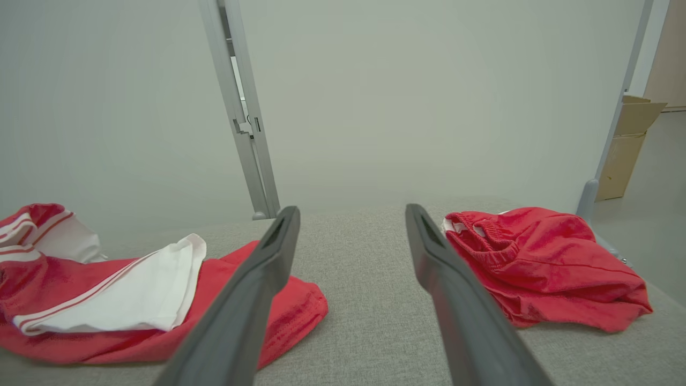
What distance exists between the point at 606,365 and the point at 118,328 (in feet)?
1.333

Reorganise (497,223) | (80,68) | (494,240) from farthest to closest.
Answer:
(80,68) > (497,223) > (494,240)

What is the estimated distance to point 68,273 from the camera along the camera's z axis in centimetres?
29.1

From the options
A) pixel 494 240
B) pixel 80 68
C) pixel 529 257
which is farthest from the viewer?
pixel 80 68

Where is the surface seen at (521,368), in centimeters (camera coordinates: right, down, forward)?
(3.8, 3.7, 5.3)

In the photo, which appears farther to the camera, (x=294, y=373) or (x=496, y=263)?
(x=496, y=263)

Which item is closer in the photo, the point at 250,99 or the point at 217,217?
the point at 250,99

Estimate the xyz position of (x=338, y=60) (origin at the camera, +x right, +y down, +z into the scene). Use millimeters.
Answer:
(-6, -308, 617)

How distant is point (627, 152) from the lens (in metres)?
1.073

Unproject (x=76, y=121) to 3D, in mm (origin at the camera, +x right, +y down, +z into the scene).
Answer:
(-660, -175, 631)

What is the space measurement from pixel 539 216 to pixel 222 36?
68.8 cm

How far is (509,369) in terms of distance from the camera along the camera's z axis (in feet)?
0.175

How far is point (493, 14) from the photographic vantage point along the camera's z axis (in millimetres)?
596

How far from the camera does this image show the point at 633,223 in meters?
1.008

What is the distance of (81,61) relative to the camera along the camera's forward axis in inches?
22.85

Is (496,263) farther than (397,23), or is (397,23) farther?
(397,23)

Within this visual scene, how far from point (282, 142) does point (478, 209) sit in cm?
48.4

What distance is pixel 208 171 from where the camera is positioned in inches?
27.66

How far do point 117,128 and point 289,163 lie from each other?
43.6 cm

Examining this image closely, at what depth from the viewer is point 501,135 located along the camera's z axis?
28.12 inches

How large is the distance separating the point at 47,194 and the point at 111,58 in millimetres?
446

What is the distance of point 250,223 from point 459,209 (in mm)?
352

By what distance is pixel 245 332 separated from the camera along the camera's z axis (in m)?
0.063
